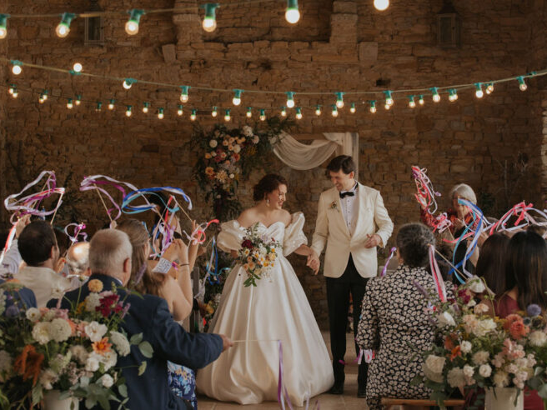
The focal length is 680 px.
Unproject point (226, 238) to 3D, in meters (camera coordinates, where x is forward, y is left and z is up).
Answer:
(5.43, 0.38, -0.27)

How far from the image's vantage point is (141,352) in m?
2.75

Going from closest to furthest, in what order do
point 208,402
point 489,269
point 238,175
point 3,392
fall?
point 3,392 → point 489,269 → point 208,402 → point 238,175

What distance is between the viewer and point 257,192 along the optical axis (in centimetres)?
557

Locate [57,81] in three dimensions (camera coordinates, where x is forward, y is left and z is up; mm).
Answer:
(9591, 3028, 1740)

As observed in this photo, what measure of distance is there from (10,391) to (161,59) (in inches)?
297

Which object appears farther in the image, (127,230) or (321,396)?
(321,396)

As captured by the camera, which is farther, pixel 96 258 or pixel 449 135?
pixel 449 135

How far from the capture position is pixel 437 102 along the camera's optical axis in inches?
369

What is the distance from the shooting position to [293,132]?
9364mm

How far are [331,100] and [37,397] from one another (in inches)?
299

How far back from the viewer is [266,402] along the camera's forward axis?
16.7ft

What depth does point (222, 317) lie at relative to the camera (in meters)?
5.25

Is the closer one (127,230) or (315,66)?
(127,230)

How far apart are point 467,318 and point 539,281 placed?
1.83 ft

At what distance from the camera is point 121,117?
31.4 feet

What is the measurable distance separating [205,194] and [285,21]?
2620mm

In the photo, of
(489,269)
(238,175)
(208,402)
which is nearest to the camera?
(489,269)

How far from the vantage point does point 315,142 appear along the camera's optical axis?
9047 mm

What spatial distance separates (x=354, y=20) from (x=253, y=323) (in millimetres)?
5475

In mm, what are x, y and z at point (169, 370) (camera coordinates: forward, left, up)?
(3460, 528, -842)

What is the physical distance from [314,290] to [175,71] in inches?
142

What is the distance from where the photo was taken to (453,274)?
5.34 m
